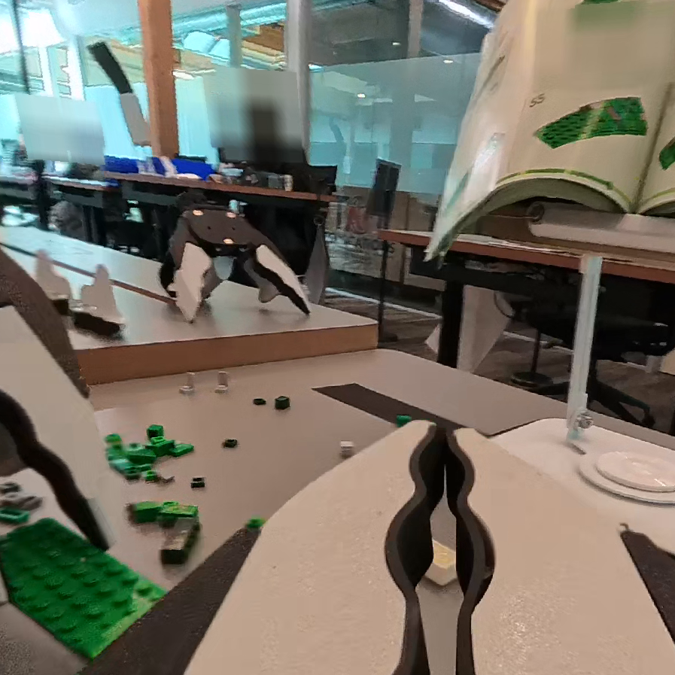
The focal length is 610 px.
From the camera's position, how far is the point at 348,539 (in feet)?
0.293

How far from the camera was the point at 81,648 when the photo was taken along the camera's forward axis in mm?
175

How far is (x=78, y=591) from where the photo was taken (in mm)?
203

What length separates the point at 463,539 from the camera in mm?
94

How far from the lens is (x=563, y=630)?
6.8 centimetres

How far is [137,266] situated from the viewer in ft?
3.690

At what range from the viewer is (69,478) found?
226mm

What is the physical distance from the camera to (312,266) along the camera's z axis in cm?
384.4

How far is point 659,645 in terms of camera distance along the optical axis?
0.208 feet
